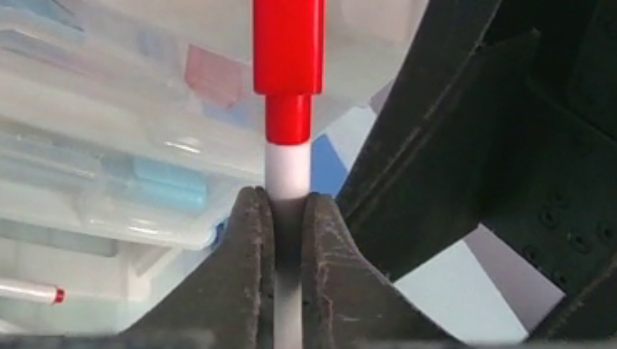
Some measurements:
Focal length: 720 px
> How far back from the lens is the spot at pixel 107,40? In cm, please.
Approx. 27.1 cm
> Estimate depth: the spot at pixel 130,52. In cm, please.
Approx. 27.8 cm
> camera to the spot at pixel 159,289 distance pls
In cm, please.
Approx. 43.6 cm
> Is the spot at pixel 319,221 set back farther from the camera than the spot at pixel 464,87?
Nope
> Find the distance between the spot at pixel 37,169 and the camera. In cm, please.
Approx. 31.8 cm
